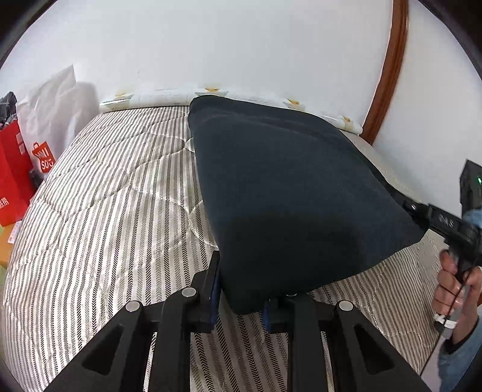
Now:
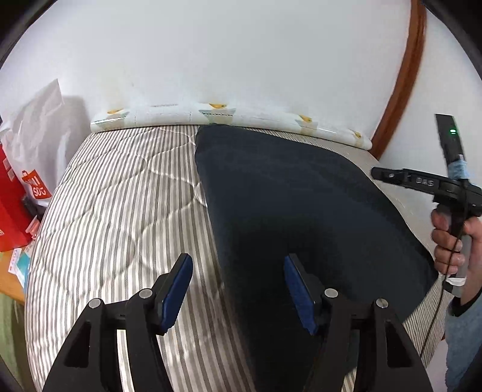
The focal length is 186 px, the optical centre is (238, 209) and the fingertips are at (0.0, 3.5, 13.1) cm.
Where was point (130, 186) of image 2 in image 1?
[131, 142]
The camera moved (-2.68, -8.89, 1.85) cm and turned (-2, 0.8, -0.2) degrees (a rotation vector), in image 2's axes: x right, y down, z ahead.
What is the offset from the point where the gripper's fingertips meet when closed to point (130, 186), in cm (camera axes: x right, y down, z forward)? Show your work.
Same point in image 1: (131, 142)
Lens distortion: too large to triangulate
Depth ≈ 23.5 cm
Right of the camera ≈ -15.7 cm
Down from the camera ≈ -3.3 cm
From the fingertips = (right, down, depth) - fingertips = (-15.7, -3.3, 23.5) - (0.0, 3.5, 13.1) = (-15.7, -6.8, 10.4) cm
Is that point where the fingertips would close? no
